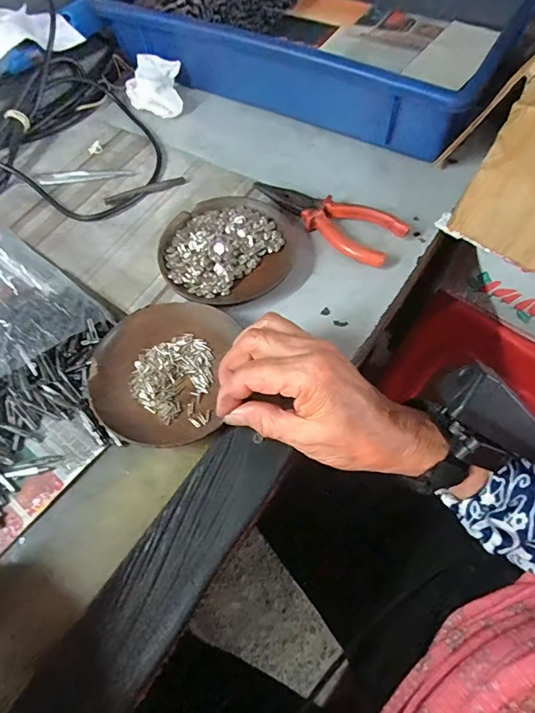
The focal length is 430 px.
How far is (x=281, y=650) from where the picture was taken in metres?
0.782

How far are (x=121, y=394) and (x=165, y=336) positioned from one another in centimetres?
5.5

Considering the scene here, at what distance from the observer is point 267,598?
0.823m

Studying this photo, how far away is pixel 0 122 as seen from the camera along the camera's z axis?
46.2 centimetres

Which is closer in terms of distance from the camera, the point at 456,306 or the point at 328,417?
the point at 328,417

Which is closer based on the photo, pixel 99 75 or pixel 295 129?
pixel 295 129

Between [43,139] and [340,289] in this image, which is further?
[43,139]

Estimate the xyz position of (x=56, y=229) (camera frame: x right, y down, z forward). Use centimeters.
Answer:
(-19.8, -12.0, 40.6)

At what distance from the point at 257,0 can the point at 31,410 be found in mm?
539

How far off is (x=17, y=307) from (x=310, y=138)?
32.4 cm

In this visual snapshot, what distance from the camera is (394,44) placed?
524 mm

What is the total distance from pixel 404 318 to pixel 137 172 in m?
0.355

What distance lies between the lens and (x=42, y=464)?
29.2cm

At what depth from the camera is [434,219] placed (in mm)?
377

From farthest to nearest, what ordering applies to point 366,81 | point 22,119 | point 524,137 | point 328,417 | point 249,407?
point 22,119
point 366,81
point 524,137
point 249,407
point 328,417

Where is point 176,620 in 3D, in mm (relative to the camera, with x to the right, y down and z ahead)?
(-51, 147, 241)

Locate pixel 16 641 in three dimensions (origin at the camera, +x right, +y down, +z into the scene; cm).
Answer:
(-14.5, 16.4, 24.9)

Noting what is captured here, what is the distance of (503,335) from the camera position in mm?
487

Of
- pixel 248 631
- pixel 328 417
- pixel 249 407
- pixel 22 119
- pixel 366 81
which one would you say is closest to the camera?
pixel 328 417

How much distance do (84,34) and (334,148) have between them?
12.35 inches

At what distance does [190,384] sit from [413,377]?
0.358 meters

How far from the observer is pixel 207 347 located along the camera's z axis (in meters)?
0.324

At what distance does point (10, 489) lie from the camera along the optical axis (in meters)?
0.286
